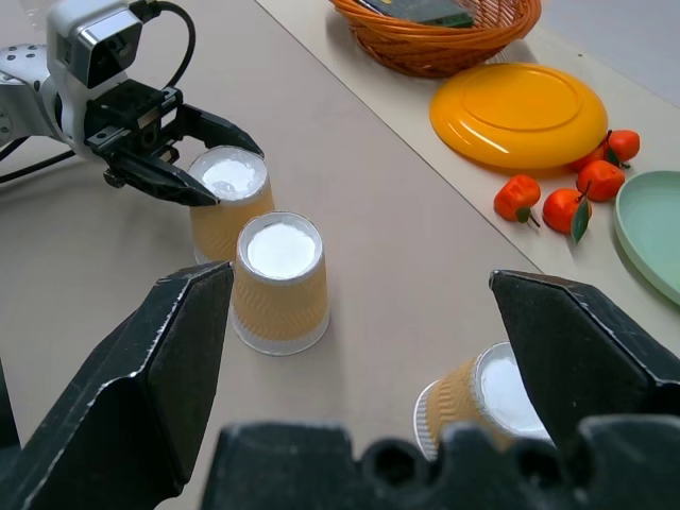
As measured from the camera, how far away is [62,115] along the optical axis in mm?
278

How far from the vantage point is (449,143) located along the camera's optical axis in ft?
1.500

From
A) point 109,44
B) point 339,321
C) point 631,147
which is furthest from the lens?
point 631,147

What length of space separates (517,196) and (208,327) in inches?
14.22

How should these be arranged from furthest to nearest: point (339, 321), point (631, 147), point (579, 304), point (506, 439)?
point (631, 147), point (339, 321), point (506, 439), point (579, 304)

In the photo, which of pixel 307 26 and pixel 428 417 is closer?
pixel 428 417

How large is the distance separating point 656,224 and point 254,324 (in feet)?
1.322

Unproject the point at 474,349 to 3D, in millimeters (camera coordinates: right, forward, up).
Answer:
(106, 320, -74)

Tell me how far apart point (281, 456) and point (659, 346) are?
0.191ft

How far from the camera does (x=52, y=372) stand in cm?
27.5

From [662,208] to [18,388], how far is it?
577 millimetres

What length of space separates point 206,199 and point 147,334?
8.49 inches

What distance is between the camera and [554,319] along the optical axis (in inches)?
3.06

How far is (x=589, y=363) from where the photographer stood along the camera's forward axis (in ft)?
0.225

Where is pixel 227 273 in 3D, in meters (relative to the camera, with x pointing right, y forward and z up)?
(-0.024, 0.096, -0.005)

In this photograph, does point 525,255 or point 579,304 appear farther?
point 525,255

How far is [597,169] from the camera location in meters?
0.420

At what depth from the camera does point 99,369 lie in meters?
0.059

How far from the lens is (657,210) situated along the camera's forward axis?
0.425 metres

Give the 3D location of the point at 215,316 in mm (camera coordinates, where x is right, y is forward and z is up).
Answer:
(-25, 87, -13)

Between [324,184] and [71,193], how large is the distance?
22.4cm

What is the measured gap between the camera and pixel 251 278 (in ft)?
0.800

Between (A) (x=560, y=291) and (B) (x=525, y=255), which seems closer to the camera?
(A) (x=560, y=291)
